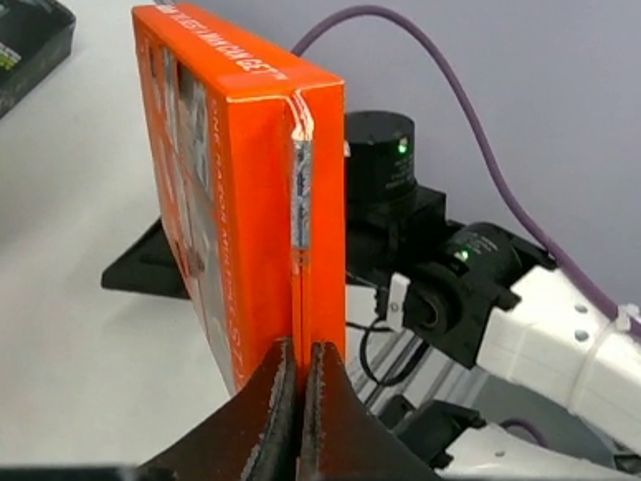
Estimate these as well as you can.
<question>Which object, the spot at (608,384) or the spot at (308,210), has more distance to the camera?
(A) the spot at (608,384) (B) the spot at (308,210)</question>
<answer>(A) the spot at (608,384)</answer>
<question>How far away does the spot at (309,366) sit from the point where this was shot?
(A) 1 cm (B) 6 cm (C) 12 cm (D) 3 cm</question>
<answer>(C) 12 cm</answer>
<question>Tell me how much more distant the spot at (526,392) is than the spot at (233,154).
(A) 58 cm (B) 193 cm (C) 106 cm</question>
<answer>(A) 58 cm</answer>
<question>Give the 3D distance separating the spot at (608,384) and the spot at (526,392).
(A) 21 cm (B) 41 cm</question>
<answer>(B) 41 cm</answer>
